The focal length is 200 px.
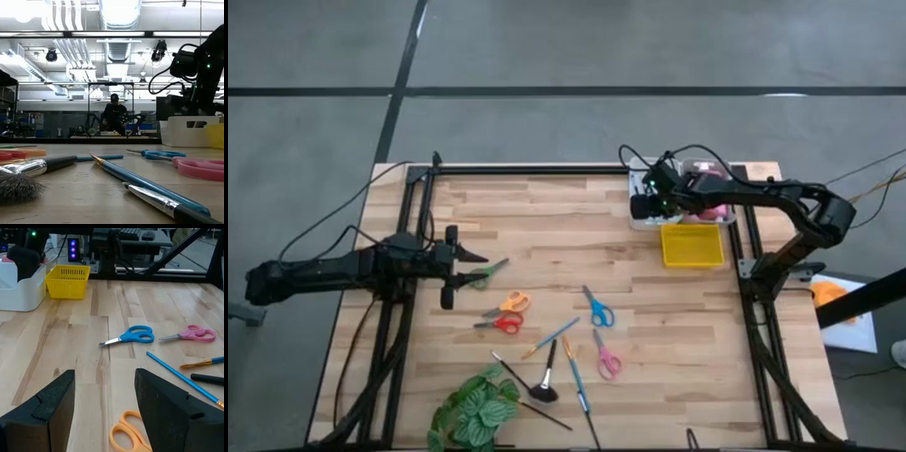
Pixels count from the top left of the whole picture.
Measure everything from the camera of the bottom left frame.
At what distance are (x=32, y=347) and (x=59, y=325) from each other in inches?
3.71

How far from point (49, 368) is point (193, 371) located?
0.758 feet

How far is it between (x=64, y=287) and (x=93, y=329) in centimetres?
17.9

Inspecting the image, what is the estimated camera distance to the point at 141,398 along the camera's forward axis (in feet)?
0.32

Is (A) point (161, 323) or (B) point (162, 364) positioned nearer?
(B) point (162, 364)

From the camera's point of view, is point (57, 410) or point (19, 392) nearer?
point (57, 410)

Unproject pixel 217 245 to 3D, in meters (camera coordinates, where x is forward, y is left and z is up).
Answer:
(0.700, -0.338, 0.309)

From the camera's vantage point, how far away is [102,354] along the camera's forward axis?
1.172 feet

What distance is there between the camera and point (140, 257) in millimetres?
1135

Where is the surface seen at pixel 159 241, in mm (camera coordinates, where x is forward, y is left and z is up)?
(1097, -246, 519)

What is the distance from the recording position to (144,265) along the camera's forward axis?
779mm

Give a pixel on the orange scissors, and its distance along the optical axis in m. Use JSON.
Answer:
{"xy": [128, 430], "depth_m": 0.232}

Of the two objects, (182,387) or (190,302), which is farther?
(190,302)

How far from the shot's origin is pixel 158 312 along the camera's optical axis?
20.50 inches

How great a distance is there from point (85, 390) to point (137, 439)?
95 millimetres

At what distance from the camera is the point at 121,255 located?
684mm

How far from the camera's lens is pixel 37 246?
44.4 centimetres

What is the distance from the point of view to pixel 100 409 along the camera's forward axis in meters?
0.26
